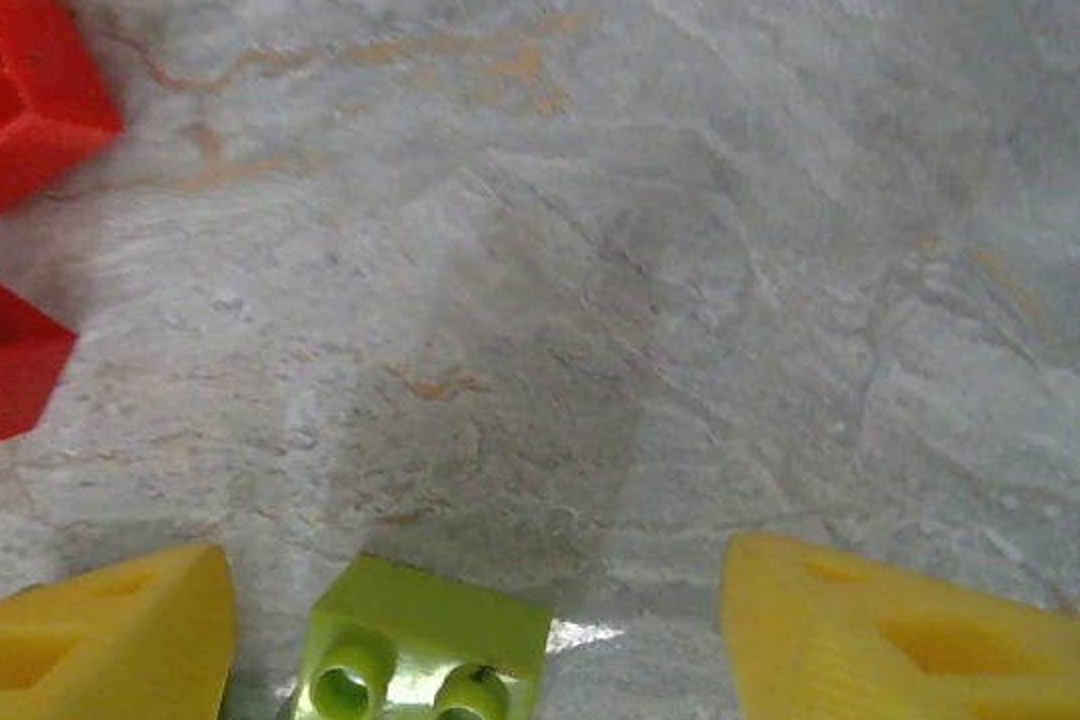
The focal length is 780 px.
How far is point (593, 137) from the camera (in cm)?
11.2
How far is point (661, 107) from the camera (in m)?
0.110
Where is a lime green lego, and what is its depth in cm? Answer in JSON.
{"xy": [419, 663], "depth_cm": 10.3}
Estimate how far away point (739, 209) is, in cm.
10.8
